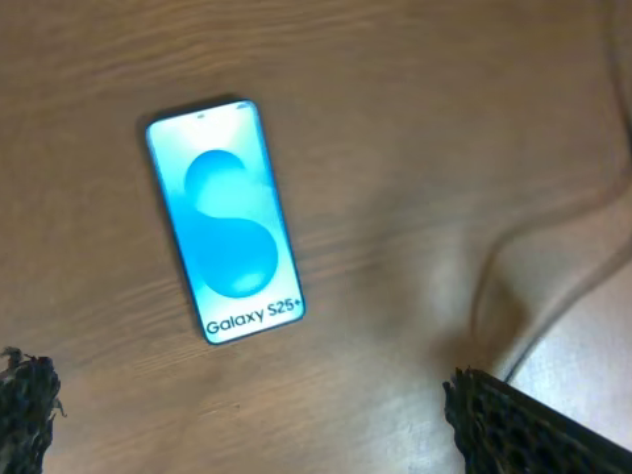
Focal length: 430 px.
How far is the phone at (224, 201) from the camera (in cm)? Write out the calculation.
Actual size ≈ 15.9 cm
Endpoints: (197, 109), (262, 330)
Size in the image = sqrt((262 - 197)^2 + (330 - 109)^2) = 230 px
Distance = focal length * actual size / size in the image = 430 * 15.9 / 230 = 29.7 cm
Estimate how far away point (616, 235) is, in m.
0.365
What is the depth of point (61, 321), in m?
0.287
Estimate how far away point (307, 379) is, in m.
0.324
